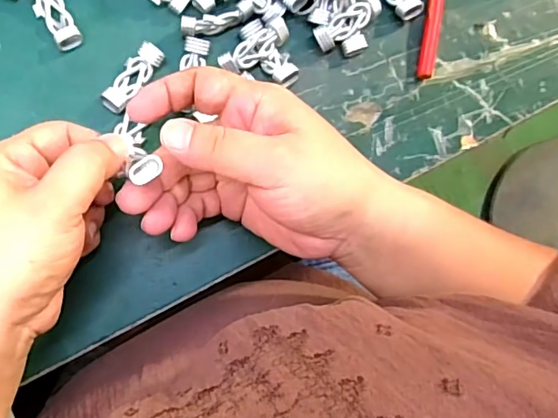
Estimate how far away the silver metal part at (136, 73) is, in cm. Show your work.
Endpoints: (158, 47), (105, 107)
True span ≈ 4.6 cm
Apparent span = √((158 − 105)² + (107 − 47)²) = 80 px
Focal length ≈ 520 px
Depth = focal length × true span ÷ apparent span = 520 × 4.6 ÷ 80 = 29.9 cm
